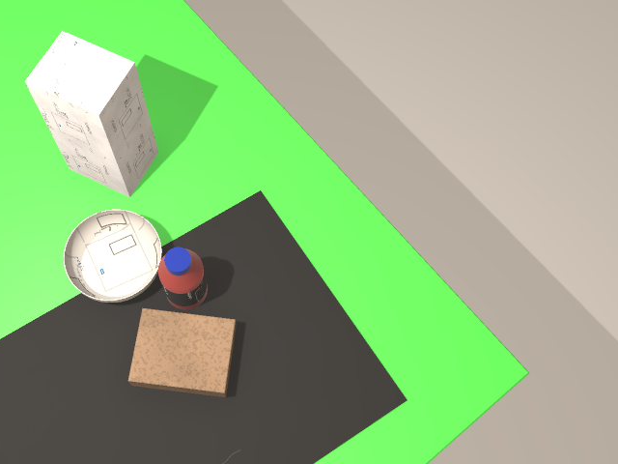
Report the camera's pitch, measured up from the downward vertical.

~23 degrees.

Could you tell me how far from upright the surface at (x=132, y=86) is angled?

~0 degrees.

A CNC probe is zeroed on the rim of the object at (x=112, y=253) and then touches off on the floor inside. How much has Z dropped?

~3 cm.

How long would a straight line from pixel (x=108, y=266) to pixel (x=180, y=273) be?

~15 cm.

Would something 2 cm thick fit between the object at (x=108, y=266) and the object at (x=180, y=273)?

No.

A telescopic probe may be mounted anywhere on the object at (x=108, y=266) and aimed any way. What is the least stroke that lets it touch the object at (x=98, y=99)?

~4 cm.

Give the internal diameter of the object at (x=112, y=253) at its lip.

~12 cm.

